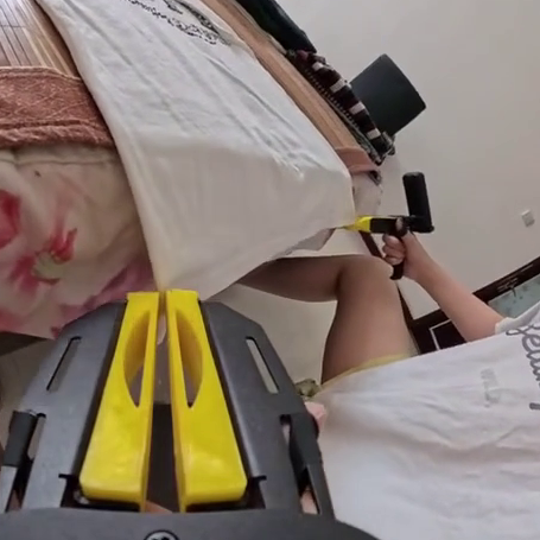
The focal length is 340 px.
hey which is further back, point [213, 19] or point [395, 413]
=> point [213, 19]
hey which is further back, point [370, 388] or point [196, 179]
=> point [370, 388]
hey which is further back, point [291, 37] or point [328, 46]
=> point [328, 46]
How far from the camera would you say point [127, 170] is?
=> 8.3 inches
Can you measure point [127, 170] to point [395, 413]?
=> 17.2 inches
